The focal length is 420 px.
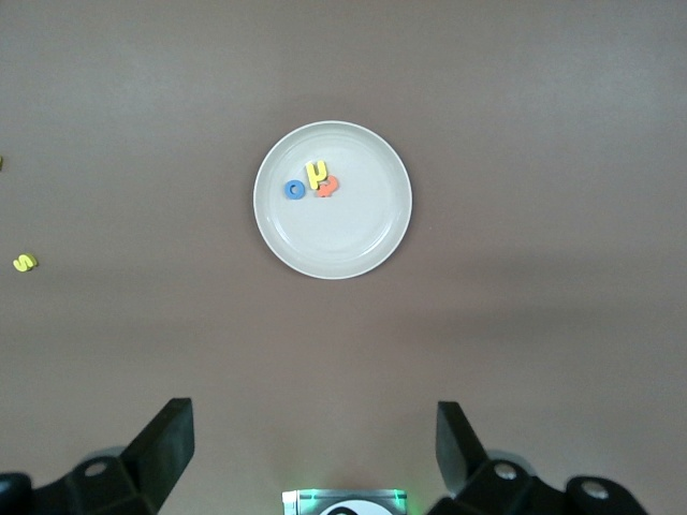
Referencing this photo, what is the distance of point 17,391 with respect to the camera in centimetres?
60.9

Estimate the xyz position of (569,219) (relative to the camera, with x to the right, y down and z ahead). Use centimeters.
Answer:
(29.7, -5.3, 54.9)

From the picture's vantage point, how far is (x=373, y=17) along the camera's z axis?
49.3 cm

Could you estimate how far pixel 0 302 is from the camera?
57.6 centimetres

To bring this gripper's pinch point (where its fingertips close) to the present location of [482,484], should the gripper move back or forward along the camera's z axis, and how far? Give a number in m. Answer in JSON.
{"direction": "back", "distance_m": 0.064}

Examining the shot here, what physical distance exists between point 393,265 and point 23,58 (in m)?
0.527

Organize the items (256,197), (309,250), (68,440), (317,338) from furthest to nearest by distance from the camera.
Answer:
(68,440)
(317,338)
(309,250)
(256,197)

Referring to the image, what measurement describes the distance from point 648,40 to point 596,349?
0.406 m

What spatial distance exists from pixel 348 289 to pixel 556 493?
47.1cm

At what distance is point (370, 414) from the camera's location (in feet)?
2.027

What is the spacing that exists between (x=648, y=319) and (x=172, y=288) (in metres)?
0.670

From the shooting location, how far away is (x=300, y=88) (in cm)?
51.1

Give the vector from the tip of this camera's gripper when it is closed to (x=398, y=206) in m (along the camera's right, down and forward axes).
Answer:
(0.078, -0.127, 0.368)

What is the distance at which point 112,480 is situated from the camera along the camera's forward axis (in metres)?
0.102

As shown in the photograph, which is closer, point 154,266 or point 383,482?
point 154,266

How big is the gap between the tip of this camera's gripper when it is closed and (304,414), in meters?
0.489

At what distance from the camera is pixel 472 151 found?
0.529 metres

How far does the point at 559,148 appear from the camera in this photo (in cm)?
52.8

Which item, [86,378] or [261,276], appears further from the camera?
[86,378]

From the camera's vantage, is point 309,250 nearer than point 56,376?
Yes

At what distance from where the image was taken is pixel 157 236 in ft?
1.822

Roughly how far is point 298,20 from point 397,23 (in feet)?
0.388

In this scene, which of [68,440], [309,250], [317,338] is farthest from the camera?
[68,440]

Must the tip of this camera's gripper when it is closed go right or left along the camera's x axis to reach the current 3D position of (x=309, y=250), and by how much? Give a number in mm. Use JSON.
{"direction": "left", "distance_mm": 38}

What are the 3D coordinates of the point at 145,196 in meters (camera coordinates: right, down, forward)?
(-0.264, -0.082, 0.543)

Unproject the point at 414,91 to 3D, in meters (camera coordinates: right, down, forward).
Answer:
(0.085, -0.207, 0.512)

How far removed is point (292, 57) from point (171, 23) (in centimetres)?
15.0
